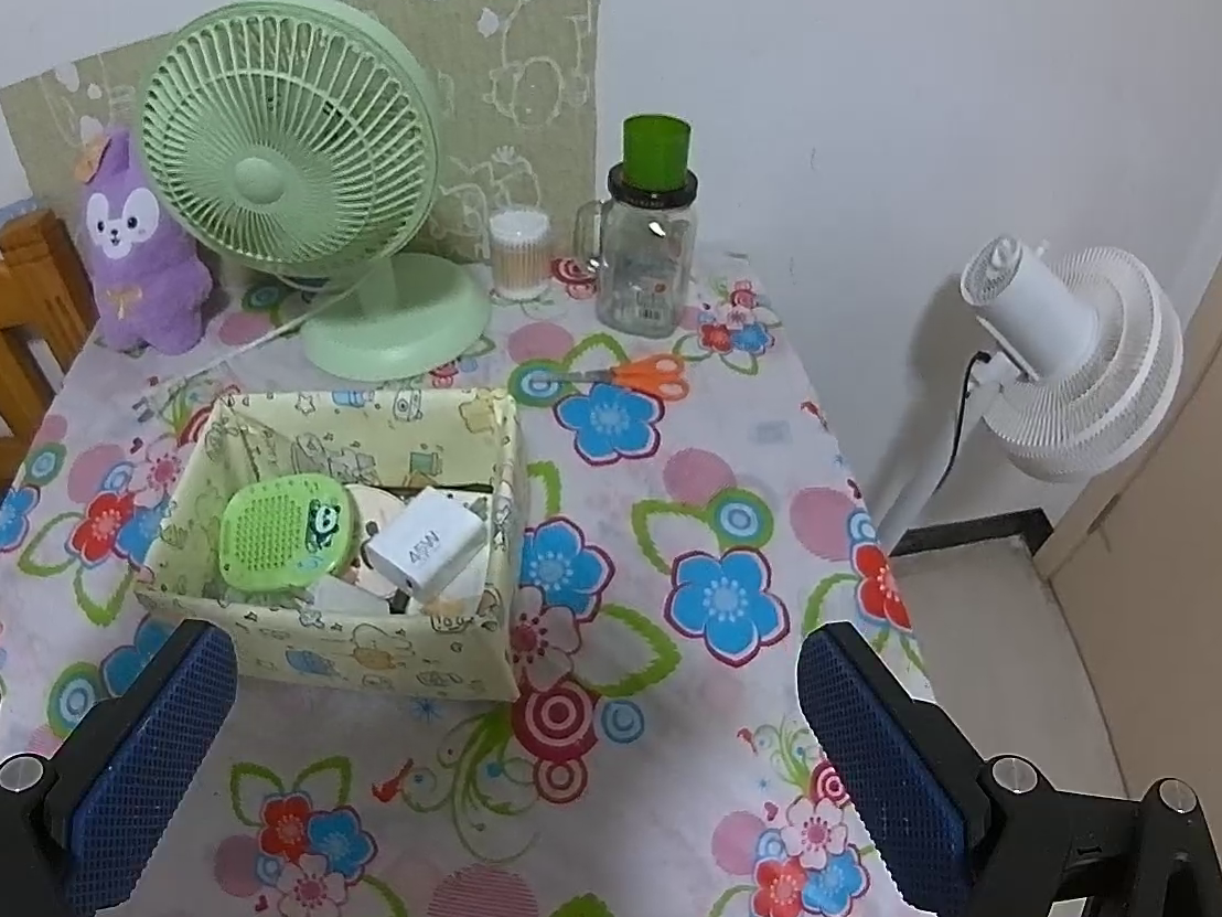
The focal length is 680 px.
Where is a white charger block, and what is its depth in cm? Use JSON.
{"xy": [419, 553], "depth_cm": 38.3}
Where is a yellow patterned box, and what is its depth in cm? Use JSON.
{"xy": [413, 438], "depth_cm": 42.8}
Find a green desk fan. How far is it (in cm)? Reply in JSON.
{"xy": [290, 124], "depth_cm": 35.8}
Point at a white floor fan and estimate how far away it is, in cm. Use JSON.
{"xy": [1074, 388], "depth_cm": 54.8}
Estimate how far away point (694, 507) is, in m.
0.467
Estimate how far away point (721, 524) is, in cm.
45.4
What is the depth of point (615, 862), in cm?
30.7
